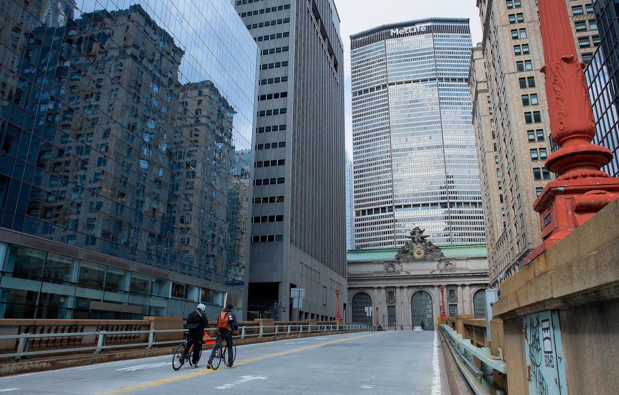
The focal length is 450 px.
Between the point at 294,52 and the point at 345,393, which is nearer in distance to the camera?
the point at 345,393

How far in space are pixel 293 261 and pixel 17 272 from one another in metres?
45.6

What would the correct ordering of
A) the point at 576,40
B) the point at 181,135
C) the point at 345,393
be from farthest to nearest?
the point at 576,40, the point at 181,135, the point at 345,393

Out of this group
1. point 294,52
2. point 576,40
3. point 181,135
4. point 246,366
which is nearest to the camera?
point 246,366

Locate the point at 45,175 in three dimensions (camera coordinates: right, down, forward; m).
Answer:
(-16.20, -1.33, 27.81)

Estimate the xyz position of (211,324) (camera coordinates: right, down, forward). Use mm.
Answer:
(-5307, 6874, 24594)

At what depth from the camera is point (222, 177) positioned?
167ft

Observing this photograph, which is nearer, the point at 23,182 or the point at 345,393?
the point at 345,393

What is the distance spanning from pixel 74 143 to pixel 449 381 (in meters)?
28.6

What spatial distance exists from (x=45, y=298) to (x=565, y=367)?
30.2 m

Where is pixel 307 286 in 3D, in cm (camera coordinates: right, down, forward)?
(-29, 1483, 7606)

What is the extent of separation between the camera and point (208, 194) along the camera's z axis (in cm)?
4772

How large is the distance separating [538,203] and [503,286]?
4.27 ft

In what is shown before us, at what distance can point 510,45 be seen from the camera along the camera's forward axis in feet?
213

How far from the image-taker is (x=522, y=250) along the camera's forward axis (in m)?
56.8

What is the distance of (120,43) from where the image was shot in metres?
35.2

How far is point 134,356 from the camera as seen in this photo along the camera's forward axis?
16.9 m

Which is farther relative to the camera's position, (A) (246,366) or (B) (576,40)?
(B) (576,40)

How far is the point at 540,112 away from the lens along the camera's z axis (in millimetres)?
60125

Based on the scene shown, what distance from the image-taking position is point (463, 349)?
12.5 metres

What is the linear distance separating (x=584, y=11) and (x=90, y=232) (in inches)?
2500

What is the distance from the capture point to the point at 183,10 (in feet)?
145

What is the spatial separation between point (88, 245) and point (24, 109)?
31.7 feet
